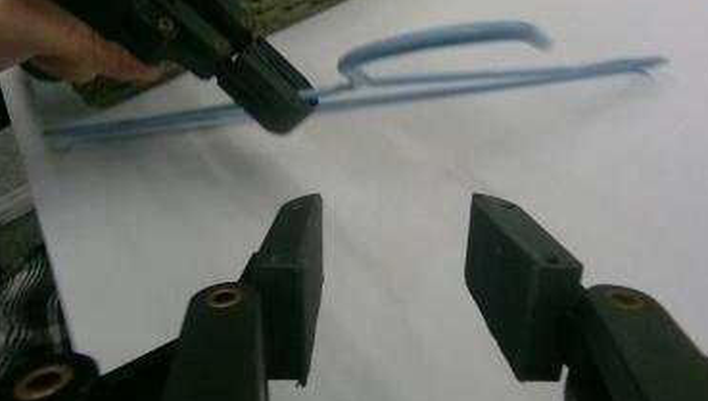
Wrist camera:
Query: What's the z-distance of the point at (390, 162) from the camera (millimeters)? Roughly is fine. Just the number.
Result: 255
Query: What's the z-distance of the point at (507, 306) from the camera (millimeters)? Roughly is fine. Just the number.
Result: 82
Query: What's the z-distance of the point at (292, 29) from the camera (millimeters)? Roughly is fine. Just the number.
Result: 338
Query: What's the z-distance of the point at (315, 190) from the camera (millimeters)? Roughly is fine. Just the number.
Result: 248
